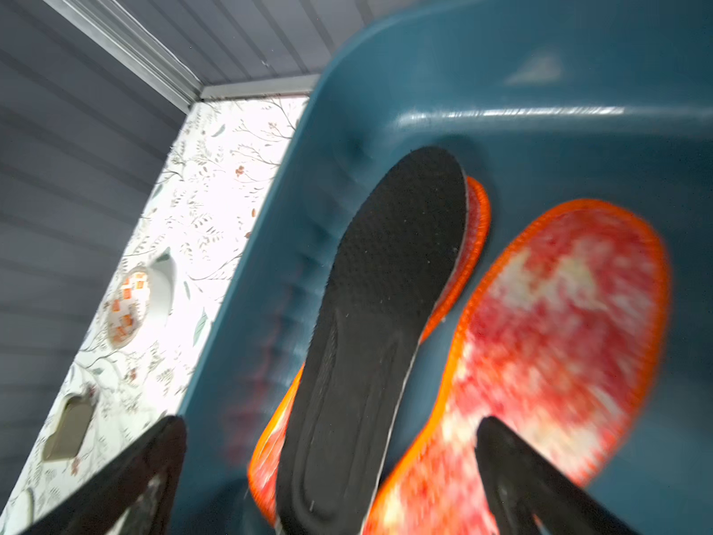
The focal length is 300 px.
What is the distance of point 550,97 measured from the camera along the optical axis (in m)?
0.173

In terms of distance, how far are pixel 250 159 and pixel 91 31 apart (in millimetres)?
313

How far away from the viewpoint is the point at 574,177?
0.556 feet

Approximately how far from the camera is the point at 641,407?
0.438ft

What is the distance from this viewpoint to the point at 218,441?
190 mm

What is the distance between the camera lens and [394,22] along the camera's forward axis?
172mm

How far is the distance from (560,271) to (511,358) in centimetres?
4.5

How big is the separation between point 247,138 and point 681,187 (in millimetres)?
352

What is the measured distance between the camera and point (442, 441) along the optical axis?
0.508ft

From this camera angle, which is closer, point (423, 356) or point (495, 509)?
point (495, 509)

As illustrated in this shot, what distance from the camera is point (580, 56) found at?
15.0 cm

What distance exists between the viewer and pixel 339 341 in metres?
0.189

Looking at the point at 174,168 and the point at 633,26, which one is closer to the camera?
the point at 633,26

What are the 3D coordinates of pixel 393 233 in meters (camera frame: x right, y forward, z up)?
(0.022, 0.189, 0.020)

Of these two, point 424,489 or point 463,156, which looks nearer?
point 424,489

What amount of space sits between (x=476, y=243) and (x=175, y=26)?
1.509 ft

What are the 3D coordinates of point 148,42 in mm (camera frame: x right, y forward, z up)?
(-308, 412, 309)
